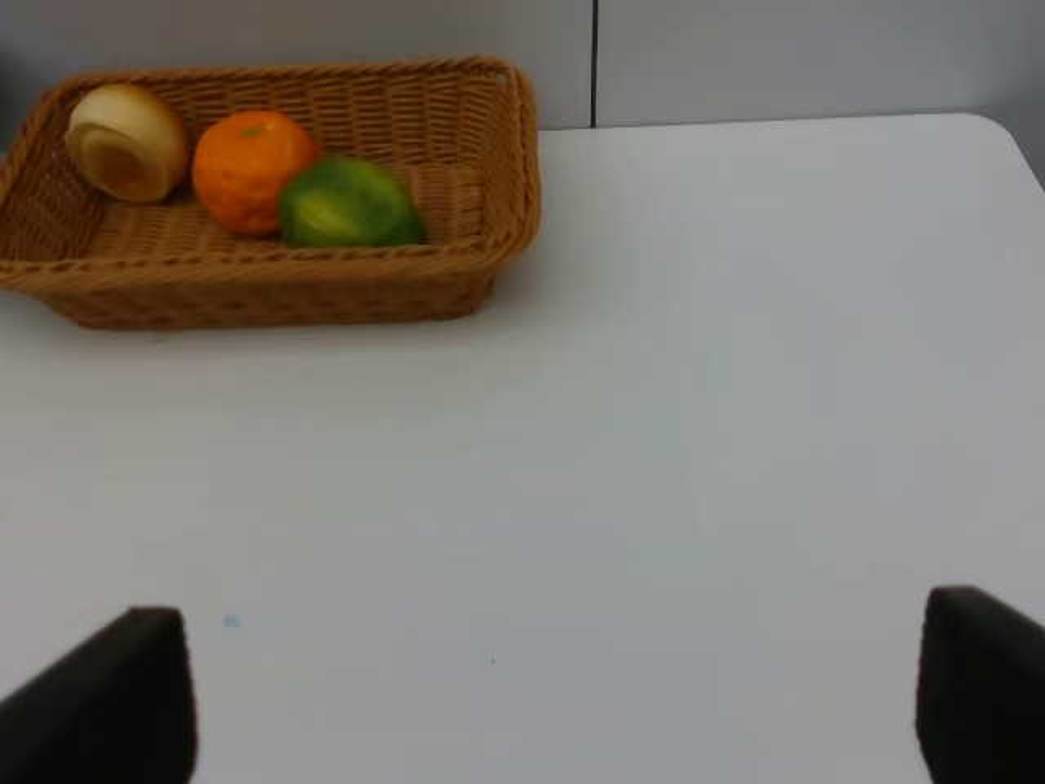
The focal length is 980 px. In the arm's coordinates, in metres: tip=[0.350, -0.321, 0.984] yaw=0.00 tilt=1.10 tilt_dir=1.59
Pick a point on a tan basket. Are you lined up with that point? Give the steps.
Tan basket: pixel (278, 286)
Spot straight below the gripper: below the image
Offset right in the image ≈ -0.136 m
Offset up in the image ≈ 0.315 m
Image right, in the arm's axes = (cos(yaw), sin(yaw)) = (cos(0.00), sin(0.00)) = (1.000, 0.000)
Image up, in the arm's axes = (-sin(yaw), cos(yaw)) = (0.000, 1.000)
Move = offset right × image right + offset up × image up = -0.136 × (1.000, 0.000) + 0.315 × (0.000, 1.000) = (-0.136, 0.315) m
Goal = tip + move = (0.350, -0.321) + (-0.136, 0.315) = (0.214, -0.006) m
Distance to move = √((-0.136)² + 0.315²) = 0.343 m
Lined up (within 0.02 m)? 0.343 ≥ 0.02, so no
